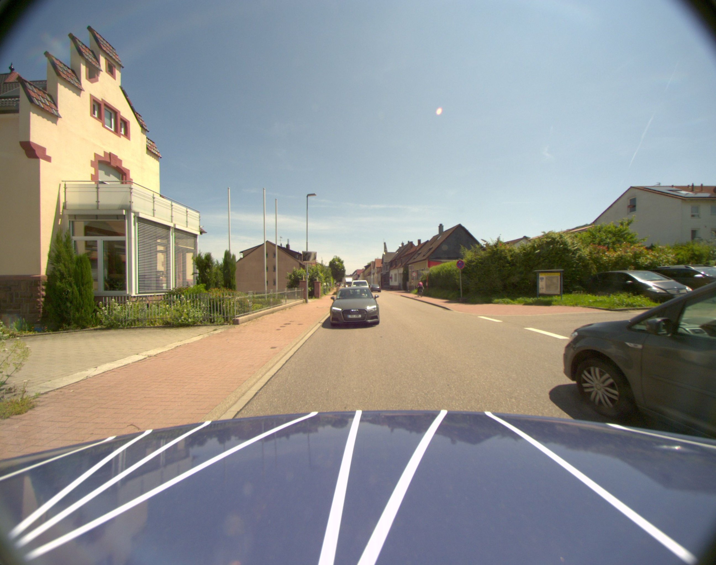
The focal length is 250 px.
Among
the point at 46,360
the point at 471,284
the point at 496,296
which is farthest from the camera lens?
the point at 471,284

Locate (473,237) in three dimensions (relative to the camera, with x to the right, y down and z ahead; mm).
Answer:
(15862, -6665, 35044)

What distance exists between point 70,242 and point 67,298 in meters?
2.14

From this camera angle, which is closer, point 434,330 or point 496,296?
point 434,330

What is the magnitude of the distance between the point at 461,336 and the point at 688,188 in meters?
50.8

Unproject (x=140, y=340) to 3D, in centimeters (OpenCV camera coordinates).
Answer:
(-662, 165, 760)

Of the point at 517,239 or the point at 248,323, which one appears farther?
the point at 517,239

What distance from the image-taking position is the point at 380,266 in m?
77.3

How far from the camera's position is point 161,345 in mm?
6739

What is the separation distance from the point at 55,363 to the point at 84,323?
15.6 ft

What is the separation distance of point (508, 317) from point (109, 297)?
16.6 meters

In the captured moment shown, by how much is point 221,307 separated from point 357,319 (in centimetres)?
511

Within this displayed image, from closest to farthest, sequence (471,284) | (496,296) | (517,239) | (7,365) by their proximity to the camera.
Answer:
(7,365)
(496,296)
(471,284)
(517,239)

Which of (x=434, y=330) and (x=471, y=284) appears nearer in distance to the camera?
(x=434, y=330)

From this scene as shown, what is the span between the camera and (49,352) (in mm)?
6351

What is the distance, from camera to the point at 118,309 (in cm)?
905

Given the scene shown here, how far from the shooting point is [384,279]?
69.1 metres

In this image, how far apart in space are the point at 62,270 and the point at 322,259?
28.5 m

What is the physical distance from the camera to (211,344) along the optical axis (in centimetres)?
679

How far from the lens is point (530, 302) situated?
13877 millimetres

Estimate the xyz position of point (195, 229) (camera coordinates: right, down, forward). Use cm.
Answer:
(-906, -310, 1391)

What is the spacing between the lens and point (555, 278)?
13.2 metres

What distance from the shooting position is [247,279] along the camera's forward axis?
2001 inches
